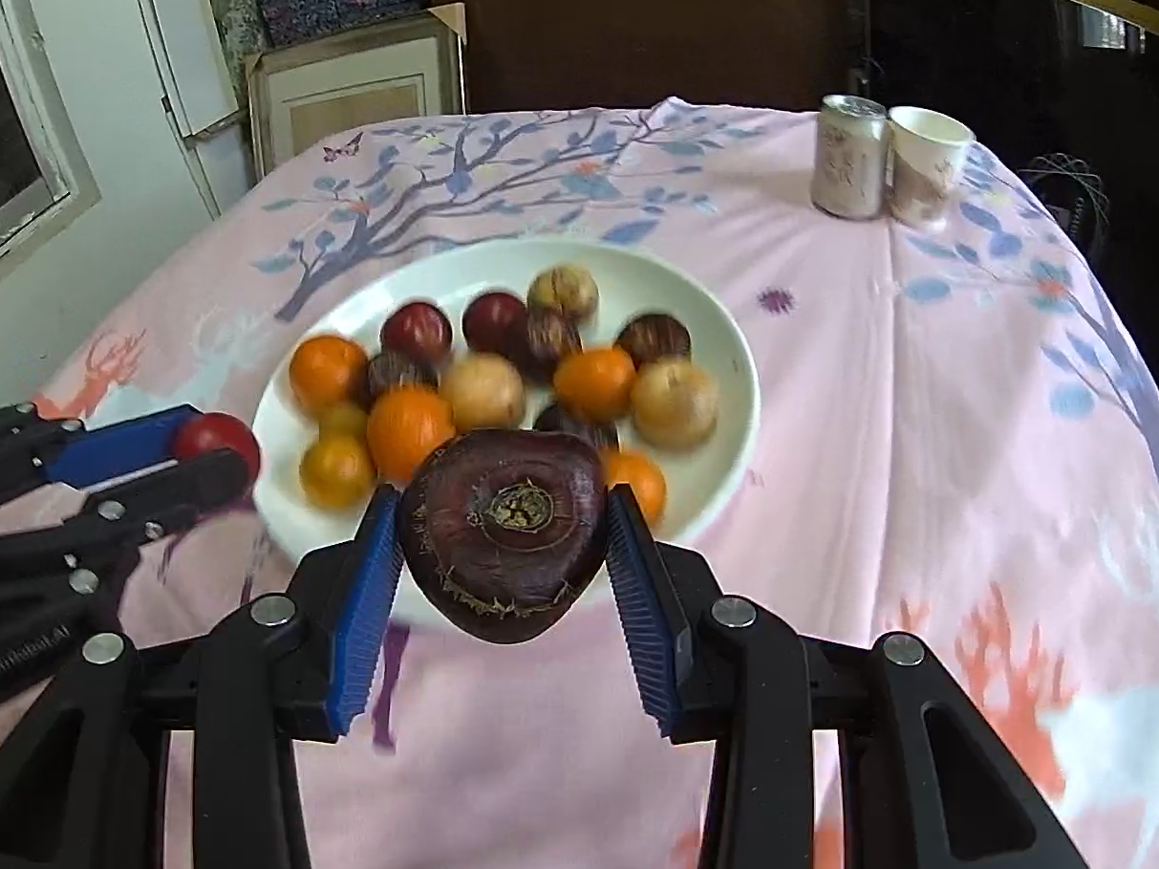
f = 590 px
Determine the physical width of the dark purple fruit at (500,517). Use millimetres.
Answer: roughly 39 mm
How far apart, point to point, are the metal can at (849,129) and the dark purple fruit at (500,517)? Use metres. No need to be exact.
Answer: roughly 0.42 m
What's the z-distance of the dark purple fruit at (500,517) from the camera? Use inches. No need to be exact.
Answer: roughly 4 in
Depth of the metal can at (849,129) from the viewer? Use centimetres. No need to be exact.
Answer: roughly 37 cm
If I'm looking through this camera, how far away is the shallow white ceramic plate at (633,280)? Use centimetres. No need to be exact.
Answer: roughly 34 cm
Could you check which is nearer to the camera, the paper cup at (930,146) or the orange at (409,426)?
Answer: the orange
